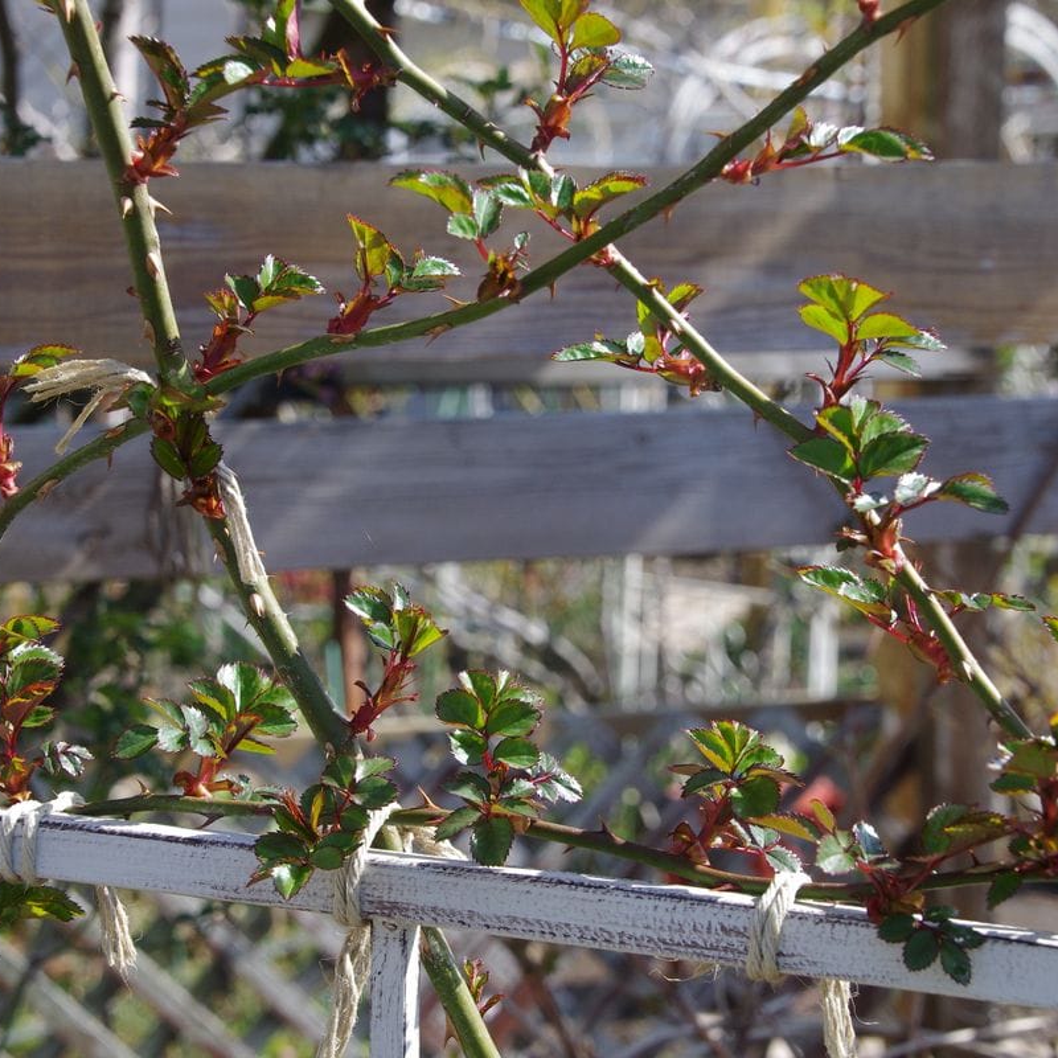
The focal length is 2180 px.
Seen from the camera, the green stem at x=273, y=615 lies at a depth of 84.0 cm.
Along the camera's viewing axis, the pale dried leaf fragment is 81.3 cm out.
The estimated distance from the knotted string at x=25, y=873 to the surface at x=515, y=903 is 19.6 cm.
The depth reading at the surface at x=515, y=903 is 79.3 cm.
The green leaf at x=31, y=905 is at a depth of 86.9 cm.
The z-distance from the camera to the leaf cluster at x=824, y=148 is 78.4 cm.
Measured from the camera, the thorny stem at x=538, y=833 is 82.4 cm away.
